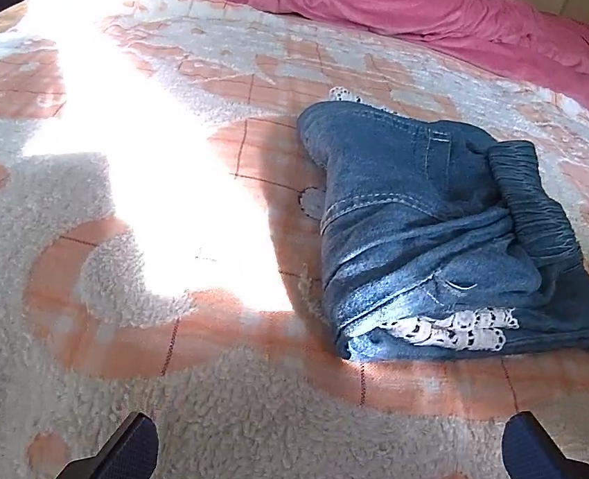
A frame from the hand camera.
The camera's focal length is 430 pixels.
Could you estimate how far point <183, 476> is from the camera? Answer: 0.119 m
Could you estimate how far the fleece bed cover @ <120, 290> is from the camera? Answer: 0.171 m
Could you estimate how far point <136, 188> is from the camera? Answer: 0.229 m
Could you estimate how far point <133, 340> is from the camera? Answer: 0.154 m
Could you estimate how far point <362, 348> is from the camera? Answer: 0.162 m
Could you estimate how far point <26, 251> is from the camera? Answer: 0.178 m
